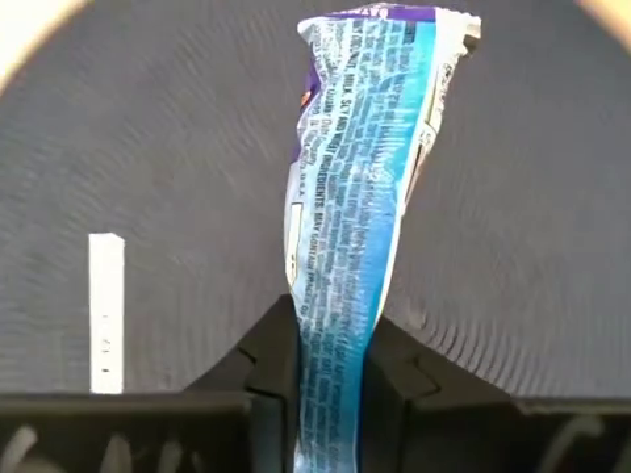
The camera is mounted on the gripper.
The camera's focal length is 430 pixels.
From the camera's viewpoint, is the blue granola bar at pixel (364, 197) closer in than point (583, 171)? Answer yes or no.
yes
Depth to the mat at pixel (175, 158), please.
0.171 m
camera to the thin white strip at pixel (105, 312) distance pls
0.159 m
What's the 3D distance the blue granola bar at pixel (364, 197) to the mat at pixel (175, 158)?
0.109 m
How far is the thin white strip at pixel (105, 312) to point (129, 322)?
0.010 m
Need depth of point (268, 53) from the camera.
0.185 m
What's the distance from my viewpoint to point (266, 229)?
0.177 m
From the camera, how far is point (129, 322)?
0.161 m
